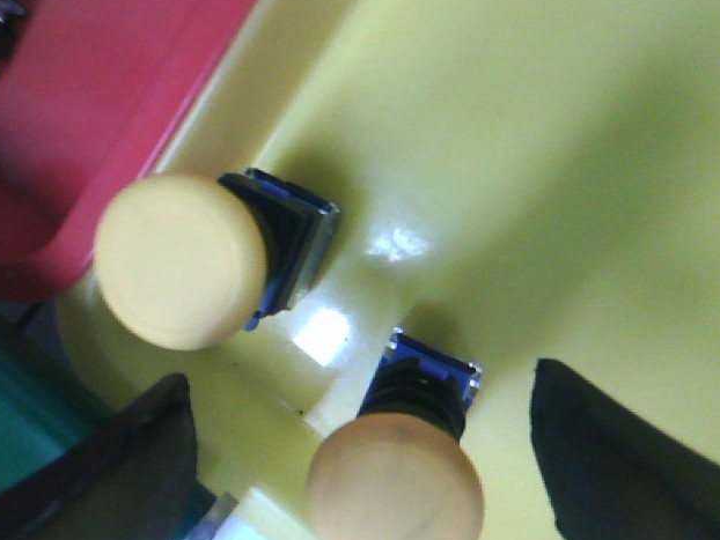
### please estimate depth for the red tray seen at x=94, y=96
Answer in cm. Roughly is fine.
~20 centimetres

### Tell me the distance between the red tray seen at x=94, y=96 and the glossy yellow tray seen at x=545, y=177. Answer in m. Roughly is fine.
~0.16 metres

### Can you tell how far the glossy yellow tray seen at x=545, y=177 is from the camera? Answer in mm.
~179 millimetres

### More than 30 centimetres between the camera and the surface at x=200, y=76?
no

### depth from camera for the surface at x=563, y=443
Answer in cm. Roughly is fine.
~10 centimetres

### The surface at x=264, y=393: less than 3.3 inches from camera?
no

